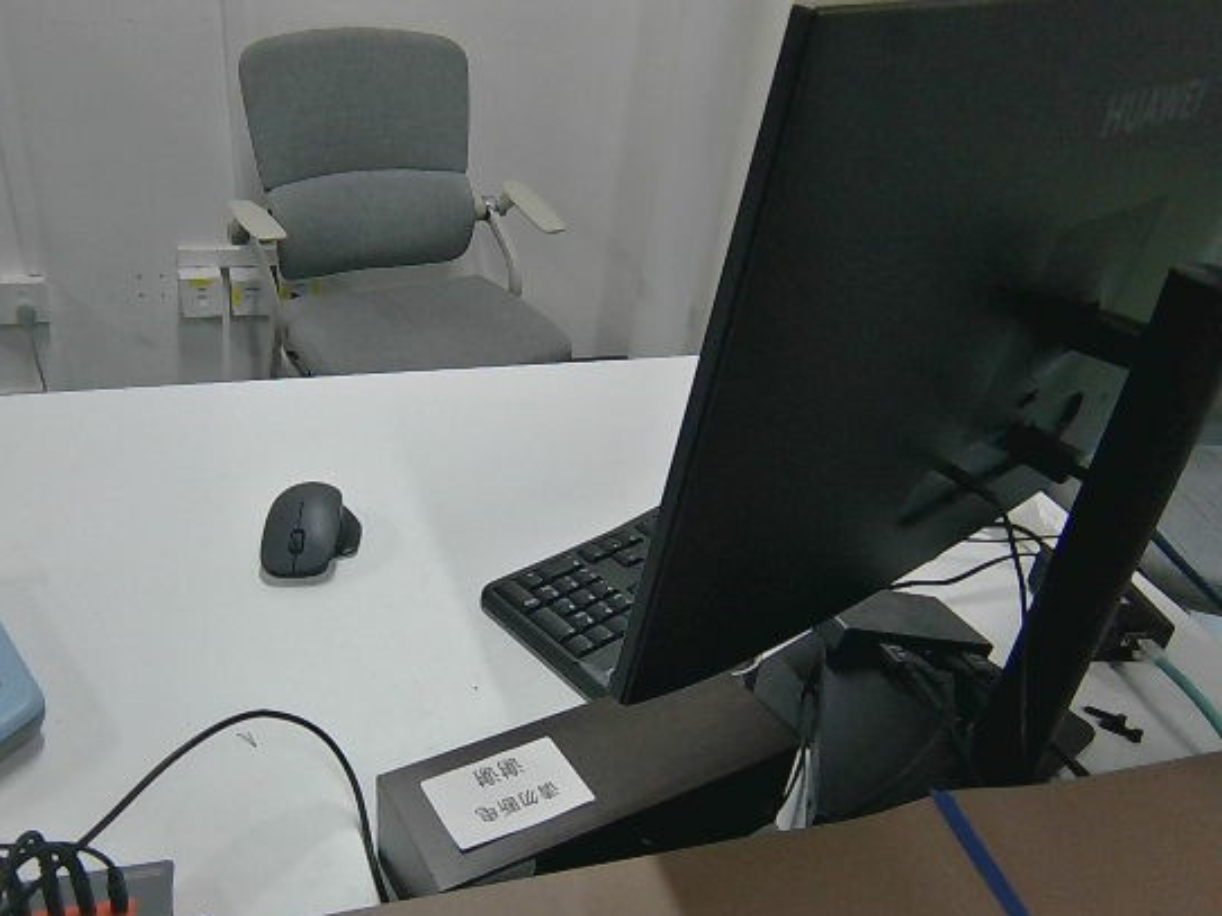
Question: Estimate the distance that separates the black monitor seen at (x=984, y=178) and the mouse seen at (x=309, y=530). Answer in mm. Answer in JSON.
Answer: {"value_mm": 526}

Question: Can I get the width of the mouse seen at (x=309, y=530)? Answer in mm. Answer in JSON.
Answer: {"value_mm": 77}

Question: How far away from the viewer does the black monitor seen at (x=984, y=178) sit? Answer in mm. Answer in JSON.
Answer: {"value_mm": 420}

Question: How far is the mouse seen at (x=309, y=530) from me, looking through this camera? Answer in mm. Answer in JSON.
Answer: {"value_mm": 794}

